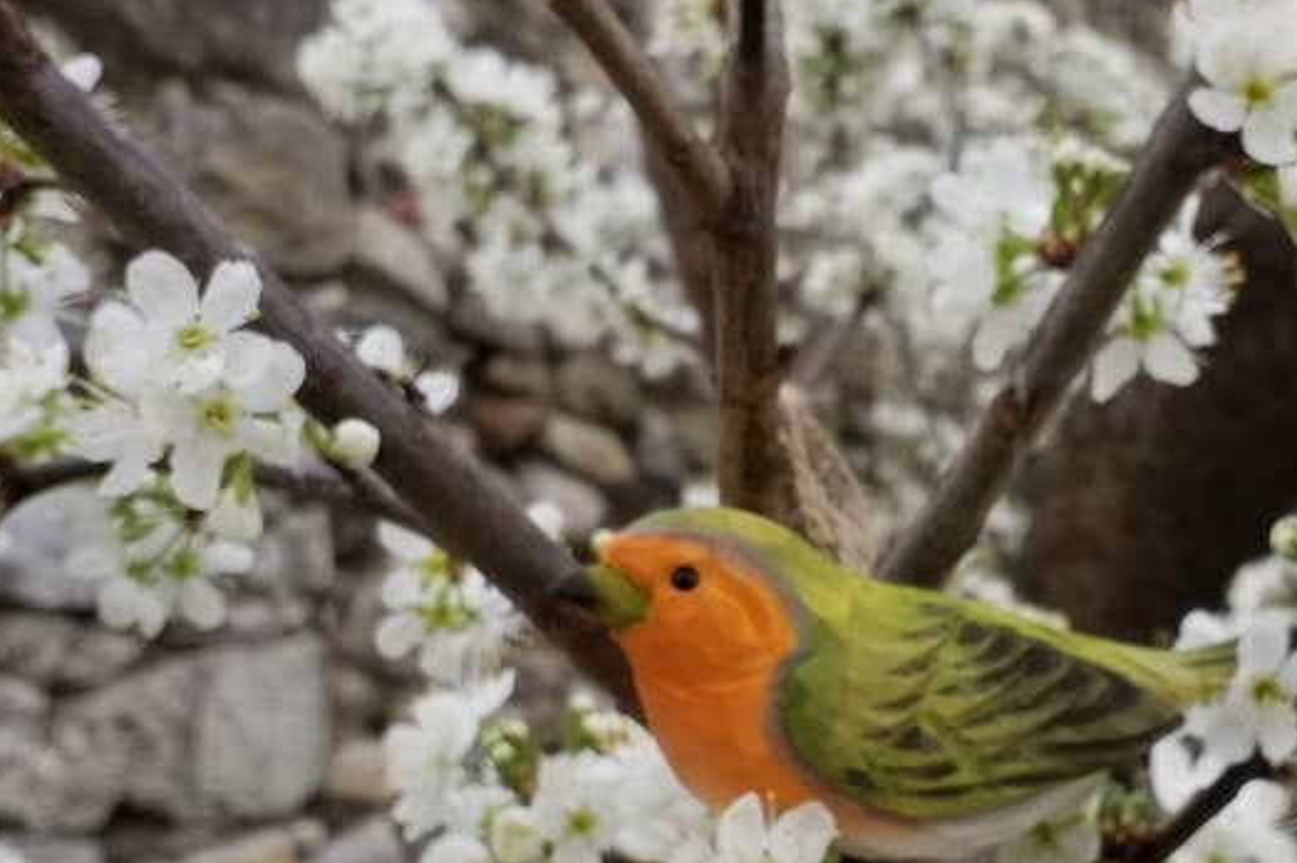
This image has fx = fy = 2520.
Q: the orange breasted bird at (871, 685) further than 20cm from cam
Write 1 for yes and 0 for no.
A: 1
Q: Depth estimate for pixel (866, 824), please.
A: Roughly 38.5cm
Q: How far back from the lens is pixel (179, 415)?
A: Roughly 38.2cm
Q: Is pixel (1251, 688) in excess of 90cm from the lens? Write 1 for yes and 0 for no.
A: 0
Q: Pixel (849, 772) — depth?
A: Roughly 38.1cm
